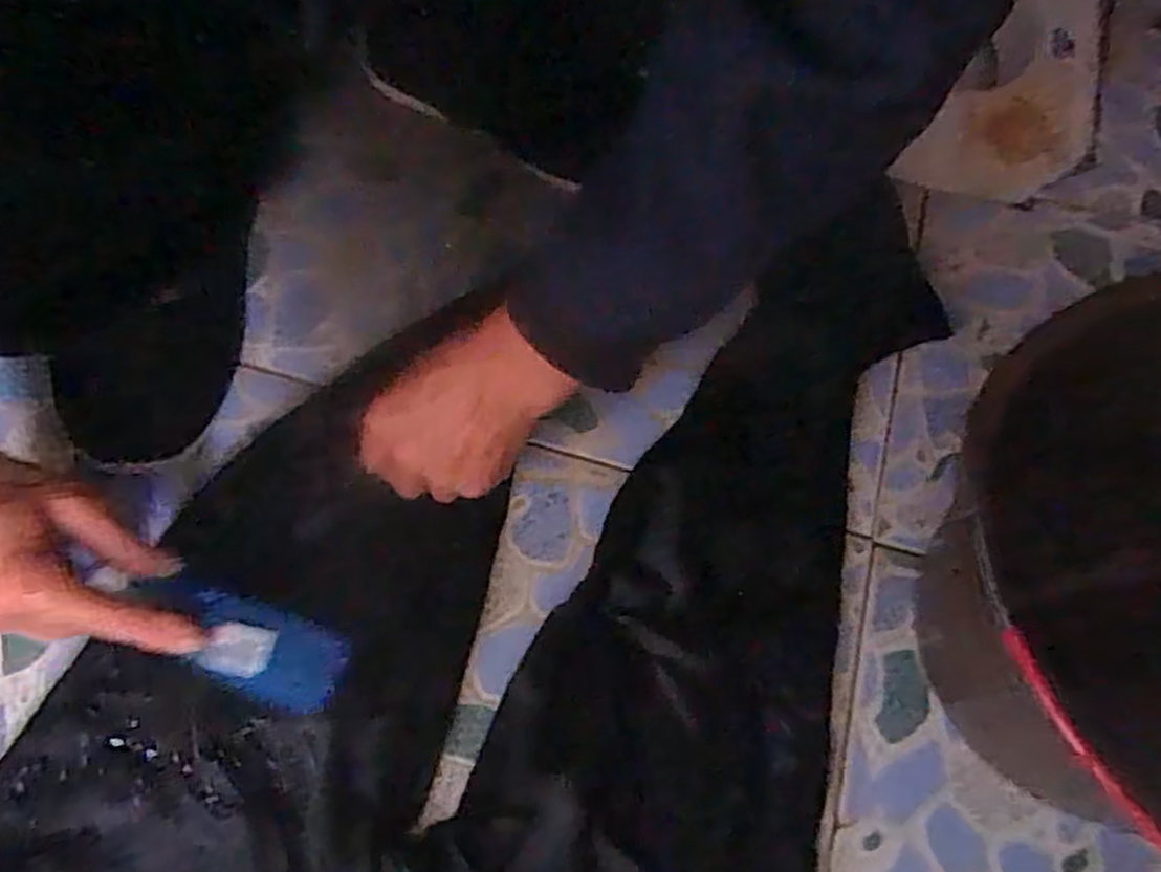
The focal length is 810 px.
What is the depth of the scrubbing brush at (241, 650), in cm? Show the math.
Edges: (131, 591), (342, 677)
Physical span across the line of sight ~ 12.0 cm
Span in pixels = sqrt((342 - 131)**2 + (677 - 591)**2) = 228 px
Distance = focal length * physical span / span in pixels = 810 * 12.0 / 228 = 42.6 cm
